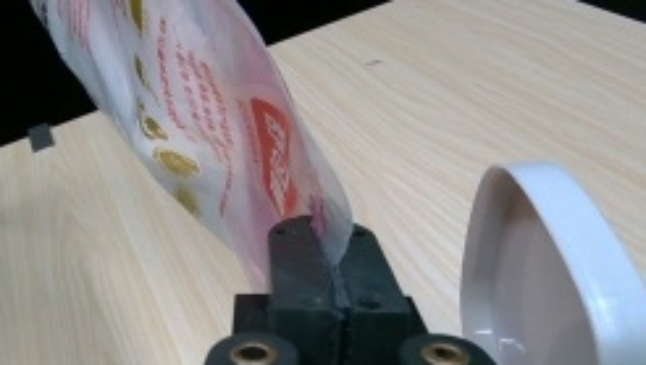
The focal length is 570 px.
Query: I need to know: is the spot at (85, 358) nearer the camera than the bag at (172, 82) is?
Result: No.
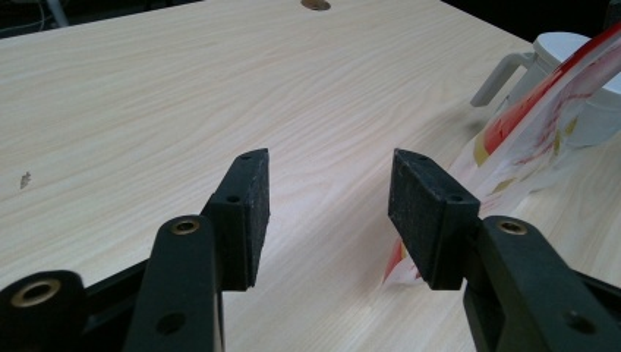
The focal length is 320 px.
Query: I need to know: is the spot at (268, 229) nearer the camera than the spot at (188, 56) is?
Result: Yes.
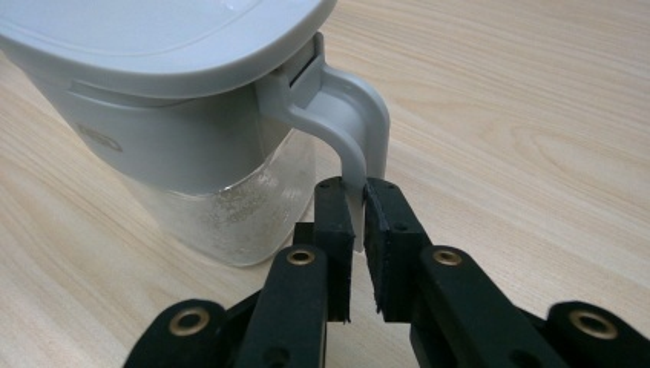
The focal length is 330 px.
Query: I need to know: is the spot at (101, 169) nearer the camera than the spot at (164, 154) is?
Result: No.
